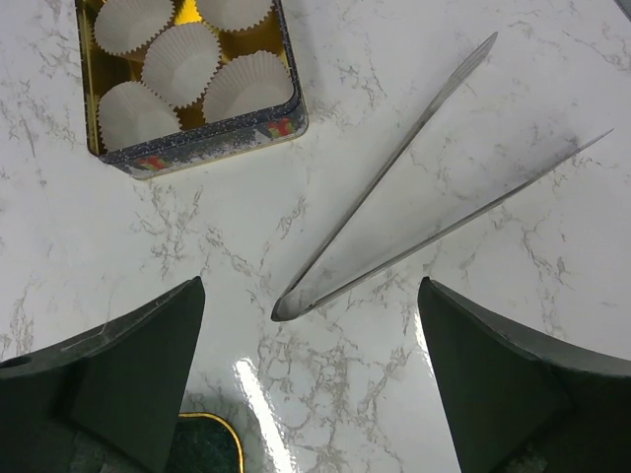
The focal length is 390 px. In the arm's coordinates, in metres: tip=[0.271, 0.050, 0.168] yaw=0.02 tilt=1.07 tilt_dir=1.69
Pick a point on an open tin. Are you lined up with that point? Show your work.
Open tin: pixel (198, 147)
Going straight down, the gripper lands at: (346, 301)
Offset right in the image ≈ -0.112 m
Offset up in the image ≈ 0.122 m
Image right, in the arm's axes = (cos(yaw), sin(yaw)) = (cos(0.02), sin(0.02)) = (1.000, 0.020)
Image up, in the arm's axes = (-sin(yaw), cos(yaw)) = (-0.020, 1.000)
Move = offset right × image right + offset up × image up = -0.112 × (1.000, 0.020) + 0.122 × (-0.020, 1.000) = (-0.114, 0.120) m
New position = tip + move = (0.271, 0.050) + (-0.114, 0.120) = (0.157, 0.170) m
Distance to move = √((-0.114)² + 0.120²) = 0.166 m
Lined up (within 0.02 m)? 0.166 ≥ 0.02, so no
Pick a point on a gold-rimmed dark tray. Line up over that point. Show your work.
Gold-rimmed dark tray: pixel (208, 444)
Going straight down, the gripper lands at: (346, 301)
Offset right in the image ≈ -0.104 m
Offset up in the image ≈ -0.106 m
Image right, in the arm's axes = (cos(yaw), sin(yaw)) = (cos(0.02), sin(0.02)) = (1.000, 0.020)
Image up, in the arm's axes = (-sin(yaw), cos(yaw)) = (-0.020, 1.000)
Move = offset right × image right + offset up × image up = -0.104 × (1.000, 0.020) + (-0.106) × (-0.020, 1.000) = (-0.102, -0.108) m
New position = tip + move = (0.271, 0.050) + (-0.102, -0.108) = (0.169, -0.058) m
Distance to move = √((-0.102)² + (-0.108)²) = 0.149 m
Lined up before moving (within 0.02 m)? 0.149 ≥ 0.02, so no
